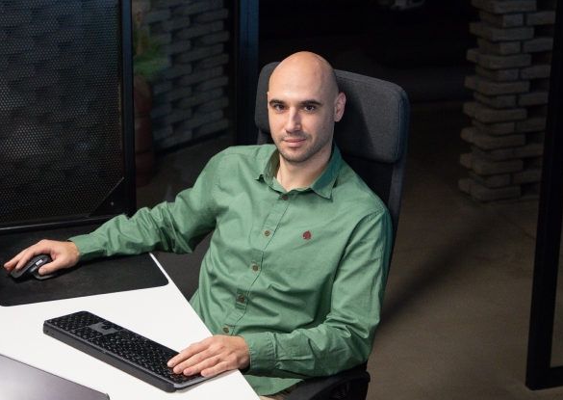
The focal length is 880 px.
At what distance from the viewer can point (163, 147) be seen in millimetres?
3093

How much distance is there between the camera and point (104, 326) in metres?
1.83

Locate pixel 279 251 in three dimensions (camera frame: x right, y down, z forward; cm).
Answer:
(0, 12, 207)

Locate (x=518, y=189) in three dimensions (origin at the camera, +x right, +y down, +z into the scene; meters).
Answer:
(1.26, -0.06, 4.65)

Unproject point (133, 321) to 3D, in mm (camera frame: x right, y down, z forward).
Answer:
(-324, 265, 1908)

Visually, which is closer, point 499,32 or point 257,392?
point 257,392

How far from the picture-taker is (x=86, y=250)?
217 cm

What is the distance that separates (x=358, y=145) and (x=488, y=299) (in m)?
1.81

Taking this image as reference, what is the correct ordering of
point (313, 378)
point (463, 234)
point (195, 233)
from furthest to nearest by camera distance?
point (463, 234) → point (195, 233) → point (313, 378)

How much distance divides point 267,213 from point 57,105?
28.0 inches

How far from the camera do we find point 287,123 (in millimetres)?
2069

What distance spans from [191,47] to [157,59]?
0.14 m

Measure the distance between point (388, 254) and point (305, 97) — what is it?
0.42 metres

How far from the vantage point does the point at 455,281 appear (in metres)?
3.84

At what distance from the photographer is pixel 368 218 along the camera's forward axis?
6.52ft

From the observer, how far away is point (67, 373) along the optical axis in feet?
5.53

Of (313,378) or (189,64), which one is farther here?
(189,64)

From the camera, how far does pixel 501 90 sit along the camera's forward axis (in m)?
4.43

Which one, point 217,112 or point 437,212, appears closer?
point 217,112

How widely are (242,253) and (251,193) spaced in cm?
16

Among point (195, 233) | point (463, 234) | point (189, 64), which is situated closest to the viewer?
point (195, 233)

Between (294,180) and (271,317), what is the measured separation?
337 millimetres

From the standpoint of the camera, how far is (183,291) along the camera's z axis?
3.31 metres
